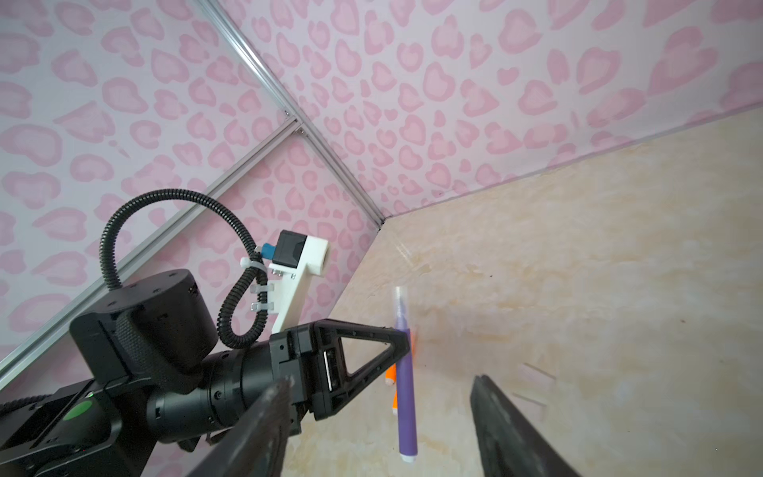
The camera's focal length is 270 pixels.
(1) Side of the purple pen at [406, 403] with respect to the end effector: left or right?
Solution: Right
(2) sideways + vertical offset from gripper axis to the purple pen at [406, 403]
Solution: 0.022 m right, 0.125 m down
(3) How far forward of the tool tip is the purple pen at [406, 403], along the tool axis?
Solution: 0.080 m
